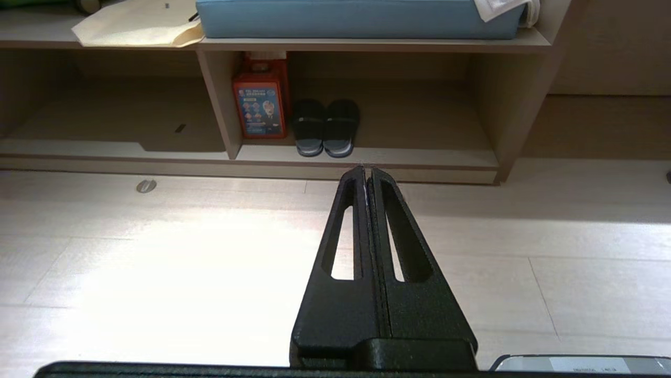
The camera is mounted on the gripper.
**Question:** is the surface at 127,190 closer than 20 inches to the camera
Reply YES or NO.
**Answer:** NO

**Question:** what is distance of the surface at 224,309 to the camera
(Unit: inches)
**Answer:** Roughly 30.4 inches

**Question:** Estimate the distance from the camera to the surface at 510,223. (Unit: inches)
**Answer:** Roughly 36.9 inches

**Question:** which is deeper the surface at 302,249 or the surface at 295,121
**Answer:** The surface at 295,121

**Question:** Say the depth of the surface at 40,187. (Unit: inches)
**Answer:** Roughly 41.1 inches

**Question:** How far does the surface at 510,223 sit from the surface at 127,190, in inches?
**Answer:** Roughly 44.4 inches

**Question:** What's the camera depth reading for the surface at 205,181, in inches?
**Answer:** Roughly 41.8 inches

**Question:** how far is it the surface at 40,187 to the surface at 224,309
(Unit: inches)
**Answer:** Roughly 30.4 inches

